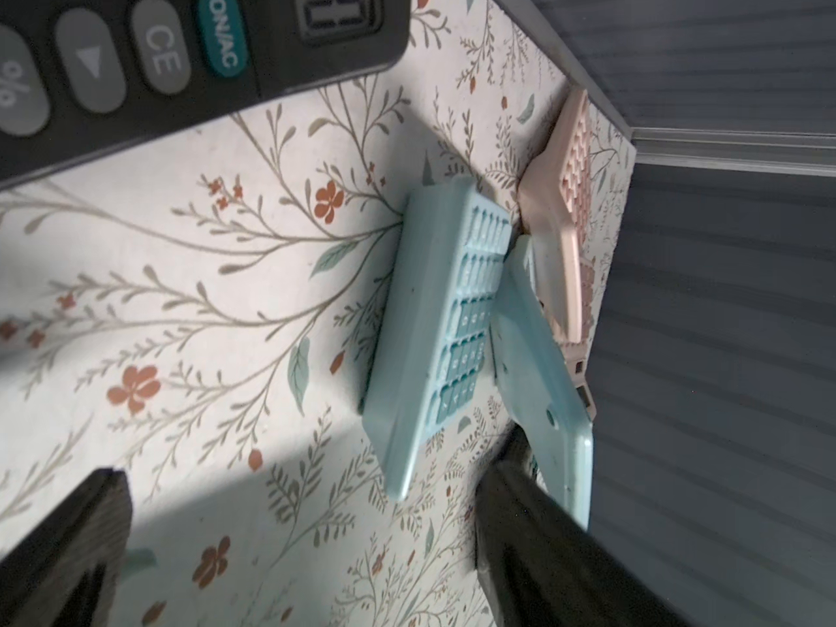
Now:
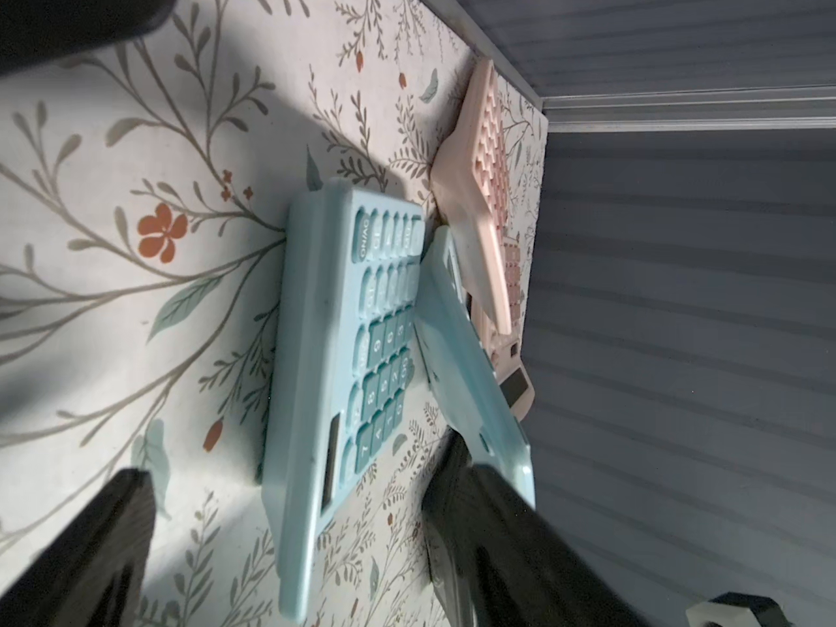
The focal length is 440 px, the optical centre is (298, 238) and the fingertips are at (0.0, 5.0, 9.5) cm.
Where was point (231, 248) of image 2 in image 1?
[366, 222]
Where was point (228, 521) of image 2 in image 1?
[337, 435]
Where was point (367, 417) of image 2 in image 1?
[450, 379]
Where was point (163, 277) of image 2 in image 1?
[324, 234]
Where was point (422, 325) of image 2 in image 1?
[499, 317]
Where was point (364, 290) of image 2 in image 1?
[462, 271]
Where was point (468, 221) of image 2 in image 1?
[551, 232]
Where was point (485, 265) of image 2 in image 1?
[563, 273]
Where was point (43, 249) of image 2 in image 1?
[267, 200]
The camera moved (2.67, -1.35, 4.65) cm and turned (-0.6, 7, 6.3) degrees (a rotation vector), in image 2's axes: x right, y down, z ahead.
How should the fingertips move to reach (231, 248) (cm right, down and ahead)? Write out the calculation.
Match in image 1: (366, 222)
Lens distortion: small
Corrected for the turn = (366, 222) rotated by (0.6, -7, -6.3) degrees = (309, 213)
Parallax in x = 309 − 231 = 78 px
Pixels from centre = 309 − 298 = 11 px
Depth = (focal length × move right − pixels from centre × move ahead) ÷ parallax = (440 × 2.67 − 11 × 4.65) ÷ 78 = (1174.8 − 51.15) ÷ 78 = 1123.65 ÷ 78 = 14.4 cm
Right of the camera = (x − centre x) × depth ÷ focal length = (231 − 298) × 14.4 ÷ 440 = -2.2 cm
Down from the camera = (y − centre y) × depth ÷ focal length = (248 − 238) × 14.4 ÷ 440 = 0.3 cm
Offset = (right, down, depth) − fingertips = (-2.2, 0.3, 14.4) − (0.0, 5.0, 9.5) = (-2.2, -4.7, 4.9) cm
Would the fingertips close on that exact spot? no
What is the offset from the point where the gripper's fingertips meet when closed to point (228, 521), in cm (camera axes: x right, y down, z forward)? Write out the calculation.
Match in image 1: (337, 435)
Lens distortion: small
Corrected for the turn = (337, 435) rotated by (0.6, -7, -6.3) degrees = (304, 426)
Parallax in y = 426 − 521 = -95 px
Pixels from centre = 426 − 238 = 188 px
Depth = (focal length × move down − pixels from centre × move ahead) ÷ parallax = (440 × (-1.35) − 188 × 4.65) ÷ (-95) = (-594 − 874.2) ÷ (-95) = -1468.2 ÷ (-95) = 15.5 cm
Right of the camera ≈ -2.5 cm
Down from the camera ≈ 9.3 cm
Offset = (right, down, depth) − fingertips = (-2.5, 9.3, 15.5) − (0.0, 5.0, 9.5) = (-2.5, 4.3, 6.0) cm
Would the fingertips close on that exact spot? no
